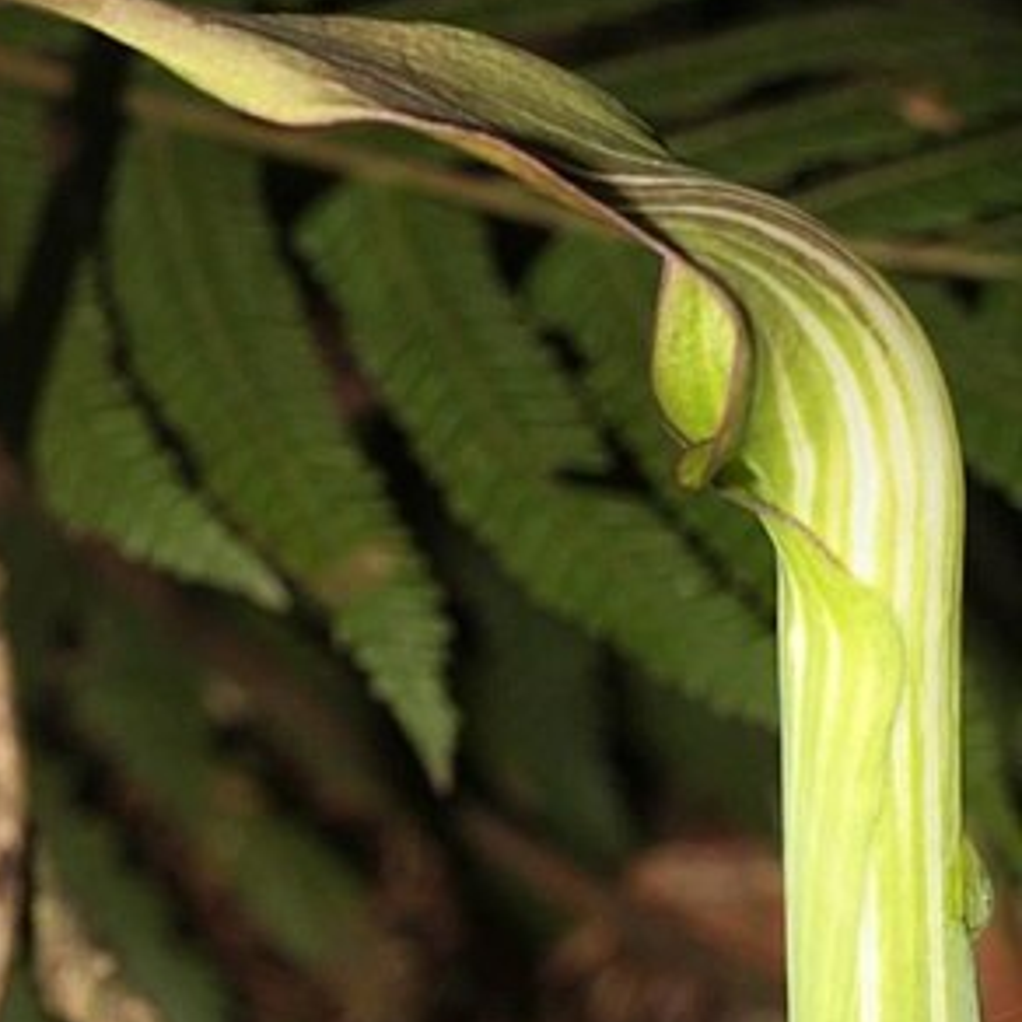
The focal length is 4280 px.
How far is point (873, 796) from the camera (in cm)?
29.7
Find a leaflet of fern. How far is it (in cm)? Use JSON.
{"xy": [267, 414], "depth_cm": 46.5}
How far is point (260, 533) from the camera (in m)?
0.460
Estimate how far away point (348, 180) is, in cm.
48.4
